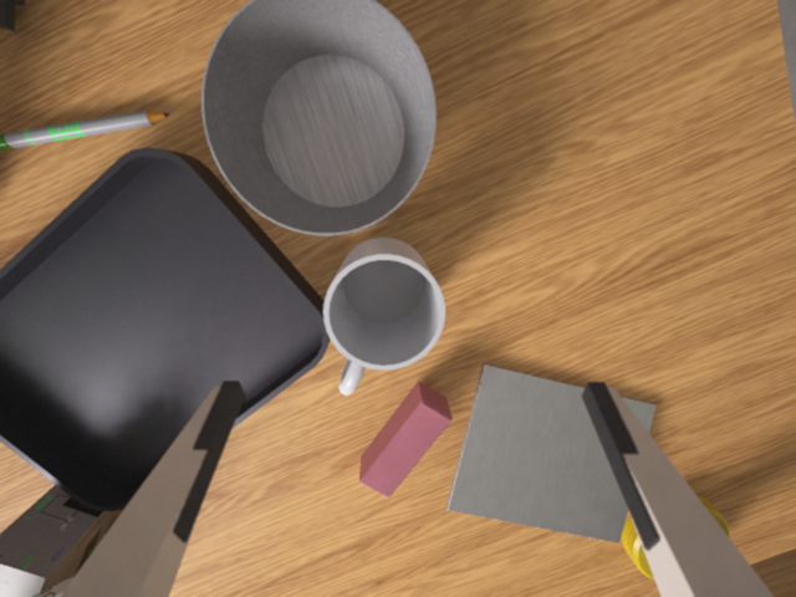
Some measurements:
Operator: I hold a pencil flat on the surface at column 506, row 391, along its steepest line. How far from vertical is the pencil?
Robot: 77°
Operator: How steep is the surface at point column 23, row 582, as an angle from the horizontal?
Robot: 0°
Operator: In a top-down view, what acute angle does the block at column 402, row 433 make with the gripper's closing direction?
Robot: 55°
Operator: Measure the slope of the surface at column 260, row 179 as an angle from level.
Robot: 77°
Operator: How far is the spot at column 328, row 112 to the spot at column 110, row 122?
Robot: 14.1 centimetres
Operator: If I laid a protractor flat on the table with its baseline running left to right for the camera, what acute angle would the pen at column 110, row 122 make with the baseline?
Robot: 9°
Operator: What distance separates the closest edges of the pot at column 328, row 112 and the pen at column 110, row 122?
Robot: 5.8 centimetres
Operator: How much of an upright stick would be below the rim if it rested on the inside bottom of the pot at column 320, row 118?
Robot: 5.8 centimetres
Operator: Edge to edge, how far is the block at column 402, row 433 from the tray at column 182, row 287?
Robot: 7.8 centimetres
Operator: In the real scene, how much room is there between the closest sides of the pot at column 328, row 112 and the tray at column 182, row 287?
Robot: 2.8 centimetres
